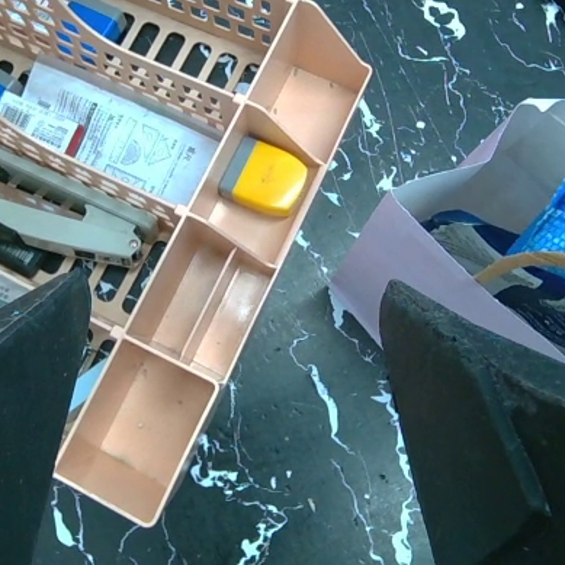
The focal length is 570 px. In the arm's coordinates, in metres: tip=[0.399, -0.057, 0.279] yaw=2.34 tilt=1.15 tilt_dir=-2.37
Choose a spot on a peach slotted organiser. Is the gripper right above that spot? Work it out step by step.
Peach slotted organiser: at (295, 31)
Going straight down, the gripper lands at: (244, 345)
Offset right in the picture ≈ 0.037 m
Offset up in the picture ≈ 0.213 m
Picture right, in the arm's axes = (cos(yaw), sin(yaw)) = (cos(2.34), sin(2.34)) = (-0.696, 0.718)
Picture up, in the arm's axes = (-sin(yaw), cos(yaw)) = (-0.718, -0.696)
Move = offset right × picture right + offset up × picture up = 0.037 × (-0.696, 0.718) + 0.213 × (-0.718, -0.696) = (-0.179, -0.122) m
Goal = tip + move = (0.399, -0.057) + (-0.179, -0.122) = (0.220, -0.179) m
Distance to move = √((-0.179)² + (-0.122)²) = 0.217 m
Lined up (within 0.02 m)? 0.217 ≥ 0.02, so no
